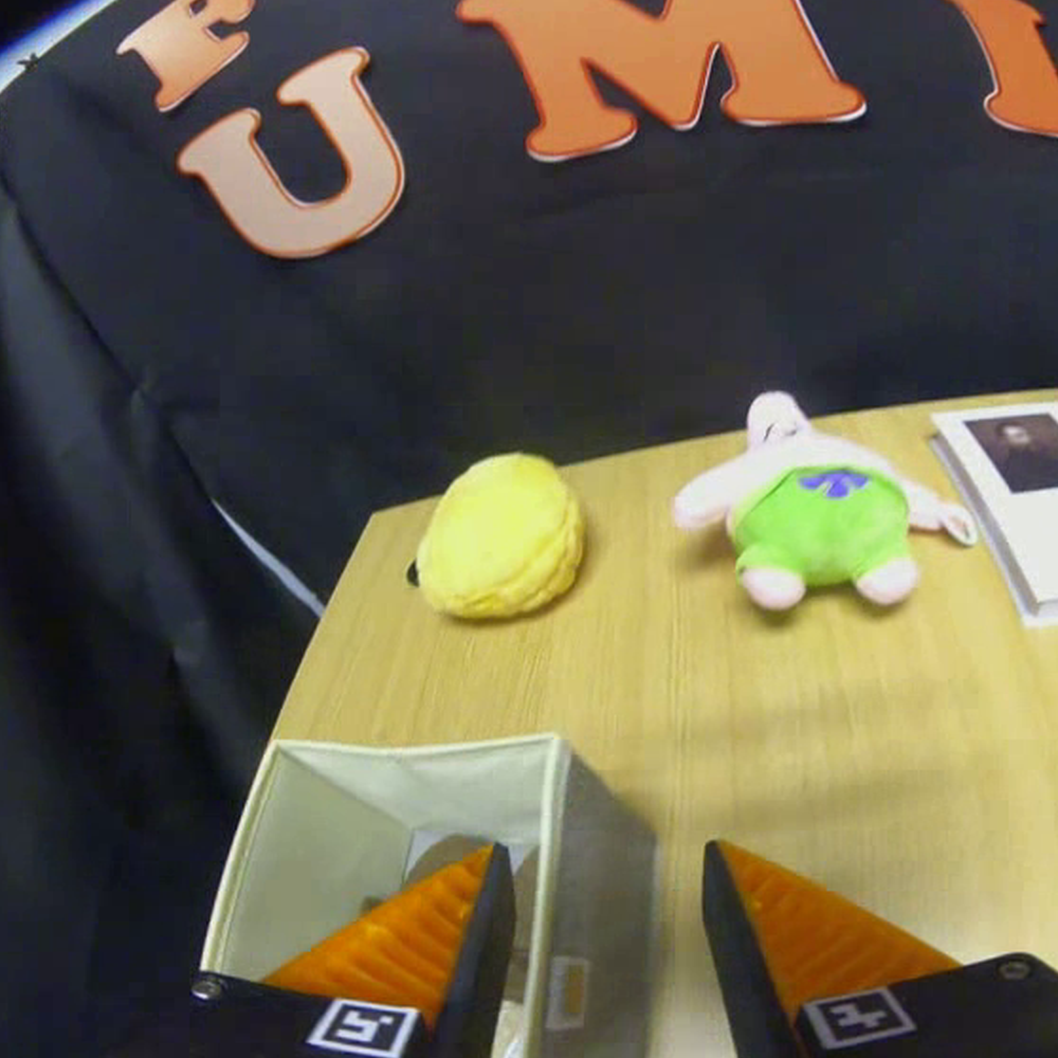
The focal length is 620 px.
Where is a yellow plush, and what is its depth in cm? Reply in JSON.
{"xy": [503, 537], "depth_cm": 51.2}
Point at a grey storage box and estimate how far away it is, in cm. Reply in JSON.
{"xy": [361, 816], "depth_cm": 36.8}
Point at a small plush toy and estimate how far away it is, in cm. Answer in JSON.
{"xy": [806, 493], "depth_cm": 41.7}
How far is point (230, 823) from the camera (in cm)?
77.3
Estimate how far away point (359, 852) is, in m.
0.36
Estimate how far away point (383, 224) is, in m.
0.55
